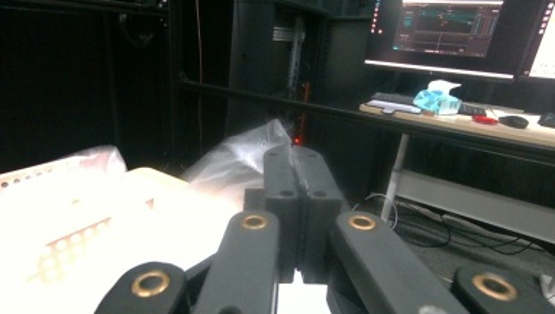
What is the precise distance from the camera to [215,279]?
5.4 centimetres

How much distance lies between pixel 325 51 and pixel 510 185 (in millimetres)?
1247

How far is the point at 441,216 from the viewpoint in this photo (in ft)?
6.21

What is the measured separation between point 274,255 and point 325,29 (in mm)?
2100

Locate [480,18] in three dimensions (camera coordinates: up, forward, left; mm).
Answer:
(563, 1311, -820)

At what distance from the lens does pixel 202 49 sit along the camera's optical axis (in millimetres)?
1416

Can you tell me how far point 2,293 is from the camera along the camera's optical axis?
1.109 ft

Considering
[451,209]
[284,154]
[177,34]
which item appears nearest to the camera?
[284,154]

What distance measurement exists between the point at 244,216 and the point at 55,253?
13.90 inches

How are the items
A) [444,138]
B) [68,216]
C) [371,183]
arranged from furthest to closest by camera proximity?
[371,183] > [444,138] > [68,216]

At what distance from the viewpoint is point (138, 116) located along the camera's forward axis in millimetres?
1555

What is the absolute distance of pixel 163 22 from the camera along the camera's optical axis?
4.476 ft

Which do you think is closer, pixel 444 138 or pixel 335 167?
pixel 444 138

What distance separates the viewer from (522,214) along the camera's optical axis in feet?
4.69

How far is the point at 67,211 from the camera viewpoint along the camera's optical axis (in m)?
0.49

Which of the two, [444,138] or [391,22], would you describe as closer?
[444,138]

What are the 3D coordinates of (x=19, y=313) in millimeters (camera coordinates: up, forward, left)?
(-166, 316, 273)

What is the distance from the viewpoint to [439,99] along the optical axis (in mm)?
1189

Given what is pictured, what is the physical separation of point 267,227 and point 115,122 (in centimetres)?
167.9

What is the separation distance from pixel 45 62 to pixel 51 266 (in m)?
1.14

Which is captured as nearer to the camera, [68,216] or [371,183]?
[68,216]

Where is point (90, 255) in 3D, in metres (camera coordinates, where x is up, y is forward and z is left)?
(-0.118, 0.362, 0.223)

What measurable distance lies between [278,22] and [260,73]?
1.622ft
